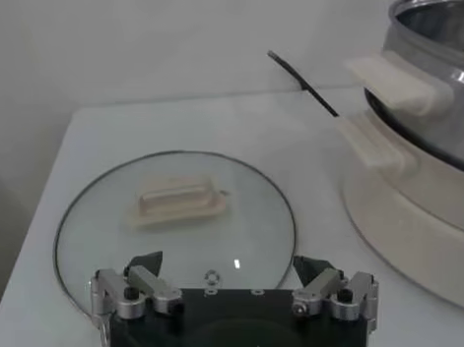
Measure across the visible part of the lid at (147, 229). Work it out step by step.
Physical size ≈ 27.7 cm
Endpoints: (55, 242), (290, 210)
Size in the image = √((290 - 55)² + (242 - 210)²) = 237 px
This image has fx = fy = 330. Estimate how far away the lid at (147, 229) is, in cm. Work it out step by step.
Depth = focal length × physical size / size in the image = 330 × 27.7 / 237 = 38.6 cm
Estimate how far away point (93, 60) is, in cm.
55.1
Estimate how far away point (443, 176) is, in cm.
25.1
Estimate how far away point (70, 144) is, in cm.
51.4
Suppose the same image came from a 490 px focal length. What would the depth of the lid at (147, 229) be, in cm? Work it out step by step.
Depth = focal length × physical size / size in the image = 490 × 27.7 / 237 = 57.3 cm
